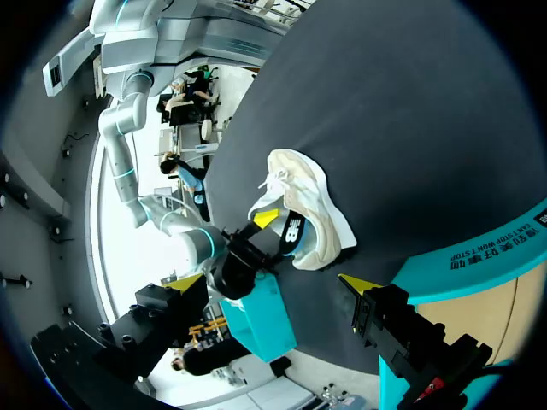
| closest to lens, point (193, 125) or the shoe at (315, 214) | The shoe at (315, 214) |
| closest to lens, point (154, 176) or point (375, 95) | Point (375, 95) |
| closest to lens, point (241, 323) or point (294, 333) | Point (294, 333) |
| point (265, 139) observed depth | 52.2 centimetres |
